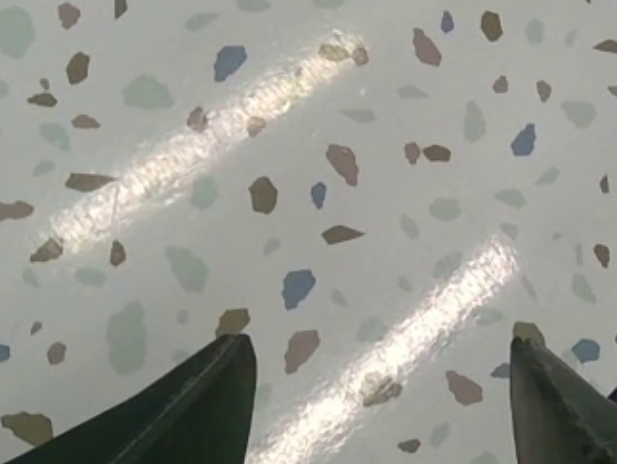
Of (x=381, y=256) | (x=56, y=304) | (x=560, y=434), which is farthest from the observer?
(x=381, y=256)

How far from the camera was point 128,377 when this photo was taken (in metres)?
0.306

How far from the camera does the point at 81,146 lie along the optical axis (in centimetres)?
31.5

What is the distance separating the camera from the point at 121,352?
307 mm

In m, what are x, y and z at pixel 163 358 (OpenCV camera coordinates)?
(-0.057, 0.050, 0.310)

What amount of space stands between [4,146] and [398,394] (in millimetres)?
190

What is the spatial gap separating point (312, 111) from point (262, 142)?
2.7cm

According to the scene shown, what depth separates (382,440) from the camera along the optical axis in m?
0.323

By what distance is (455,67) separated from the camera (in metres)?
0.357

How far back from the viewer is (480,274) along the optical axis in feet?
1.127

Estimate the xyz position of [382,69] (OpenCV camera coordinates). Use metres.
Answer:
(0.035, -0.076, 0.349)

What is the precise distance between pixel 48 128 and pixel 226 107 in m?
0.071

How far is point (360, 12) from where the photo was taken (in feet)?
1.148

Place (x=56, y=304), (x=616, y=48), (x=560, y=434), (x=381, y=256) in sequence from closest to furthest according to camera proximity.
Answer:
(x=560, y=434)
(x=56, y=304)
(x=381, y=256)
(x=616, y=48)

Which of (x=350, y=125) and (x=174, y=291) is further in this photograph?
(x=350, y=125)

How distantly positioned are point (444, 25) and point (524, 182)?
86 mm

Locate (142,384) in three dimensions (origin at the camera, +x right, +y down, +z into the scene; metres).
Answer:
(-0.064, 0.060, 0.306)

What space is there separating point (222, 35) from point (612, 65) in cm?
20.2

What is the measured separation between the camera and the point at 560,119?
365 millimetres

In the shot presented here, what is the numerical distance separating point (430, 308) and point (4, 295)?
0.569ft

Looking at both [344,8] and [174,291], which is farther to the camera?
[344,8]

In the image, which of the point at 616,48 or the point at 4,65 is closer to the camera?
the point at 4,65

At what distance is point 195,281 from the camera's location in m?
0.316
